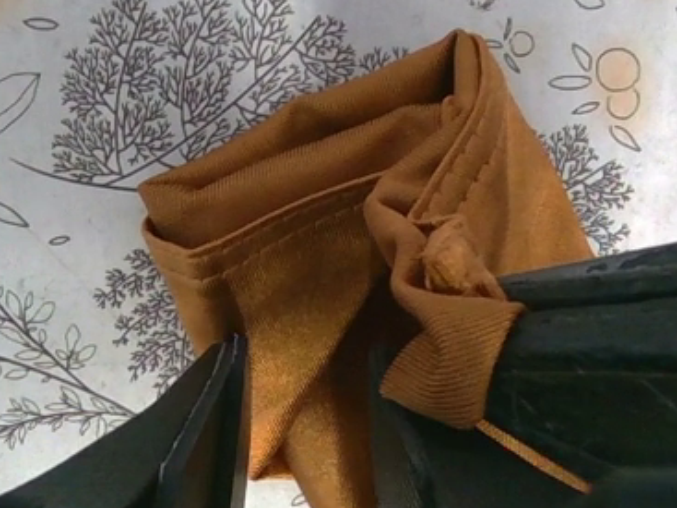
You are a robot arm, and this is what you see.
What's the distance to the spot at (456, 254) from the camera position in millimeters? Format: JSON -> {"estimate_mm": 105}
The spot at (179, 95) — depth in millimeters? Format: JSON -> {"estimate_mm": 157}
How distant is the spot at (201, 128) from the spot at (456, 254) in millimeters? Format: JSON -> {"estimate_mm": 74}
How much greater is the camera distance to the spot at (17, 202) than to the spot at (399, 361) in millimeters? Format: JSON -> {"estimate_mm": 41}
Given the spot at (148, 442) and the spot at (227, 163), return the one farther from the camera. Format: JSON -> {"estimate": "spot at (227, 163)"}
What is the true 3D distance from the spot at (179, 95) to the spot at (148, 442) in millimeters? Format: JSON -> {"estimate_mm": 84}
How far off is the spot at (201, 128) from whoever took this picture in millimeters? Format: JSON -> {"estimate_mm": 159}
